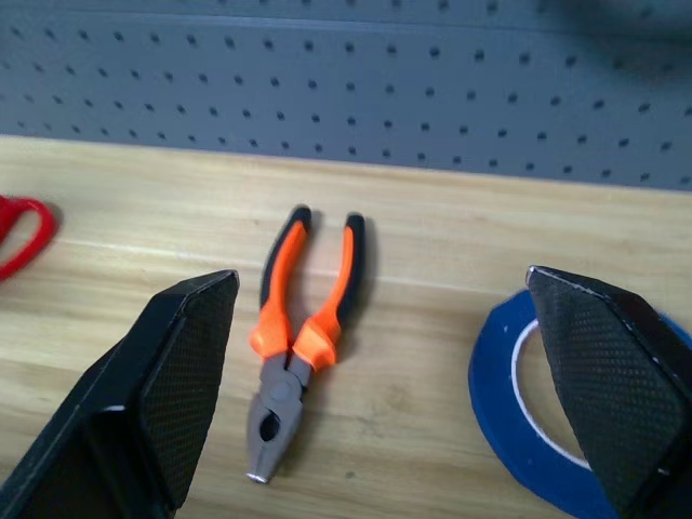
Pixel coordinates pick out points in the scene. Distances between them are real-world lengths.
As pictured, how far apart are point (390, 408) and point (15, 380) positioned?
193mm

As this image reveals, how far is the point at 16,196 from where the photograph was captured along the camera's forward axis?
0.305 m

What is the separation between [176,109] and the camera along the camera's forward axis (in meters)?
0.309

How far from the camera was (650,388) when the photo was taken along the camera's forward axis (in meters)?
0.063

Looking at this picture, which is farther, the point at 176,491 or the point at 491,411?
the point at 491,411

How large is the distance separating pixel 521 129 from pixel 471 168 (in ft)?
0.140

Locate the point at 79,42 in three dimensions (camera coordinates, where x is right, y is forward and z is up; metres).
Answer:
(-0.172, 0.280, 0.143)

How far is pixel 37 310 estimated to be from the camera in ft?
0.802

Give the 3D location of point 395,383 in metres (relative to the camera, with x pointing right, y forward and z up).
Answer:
(0.027, 0.202, -0.059)

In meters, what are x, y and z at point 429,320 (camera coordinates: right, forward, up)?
(0.047, 0.224, -0.032)

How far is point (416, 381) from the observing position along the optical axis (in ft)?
0.665

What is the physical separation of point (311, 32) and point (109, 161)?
0.189m

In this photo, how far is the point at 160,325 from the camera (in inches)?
2.73

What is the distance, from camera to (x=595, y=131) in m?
0.273

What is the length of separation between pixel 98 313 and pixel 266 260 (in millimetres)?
99

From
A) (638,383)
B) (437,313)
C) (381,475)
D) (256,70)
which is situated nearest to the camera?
(638,383)

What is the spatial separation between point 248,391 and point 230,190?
5.99 inches

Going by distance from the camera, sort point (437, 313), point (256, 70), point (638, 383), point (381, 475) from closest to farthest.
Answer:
point (638, 383)
point (381, 475)
point (437, 313)
point (256, 70)

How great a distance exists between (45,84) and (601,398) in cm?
38.2

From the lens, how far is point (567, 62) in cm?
24.1

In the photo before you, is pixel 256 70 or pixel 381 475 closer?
pixel 381 475

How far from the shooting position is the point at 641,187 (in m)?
0.298

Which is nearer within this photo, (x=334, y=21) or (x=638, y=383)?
(x=638, y=383)
